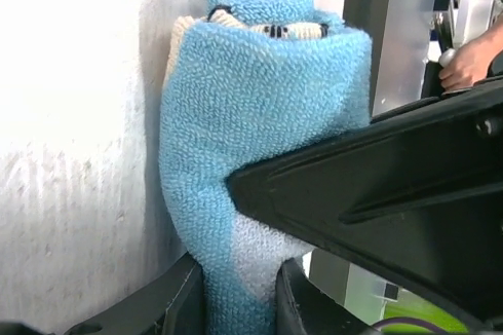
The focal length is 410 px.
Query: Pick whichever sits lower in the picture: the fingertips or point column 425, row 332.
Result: point column 425, row 332
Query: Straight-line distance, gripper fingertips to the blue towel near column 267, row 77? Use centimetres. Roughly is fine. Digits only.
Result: 7
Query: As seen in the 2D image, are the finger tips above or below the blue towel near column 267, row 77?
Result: below
